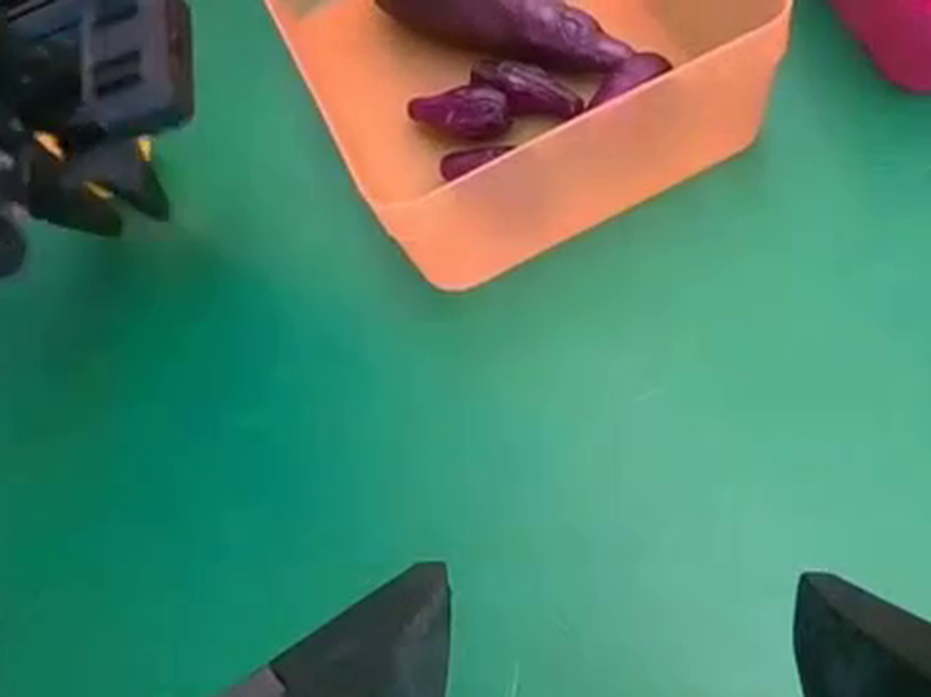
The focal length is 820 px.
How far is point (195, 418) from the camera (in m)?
0.362
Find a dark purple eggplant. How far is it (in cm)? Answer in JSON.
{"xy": [537, 96], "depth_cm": 38.6}
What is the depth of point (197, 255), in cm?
40.6
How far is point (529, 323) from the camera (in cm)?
35.1
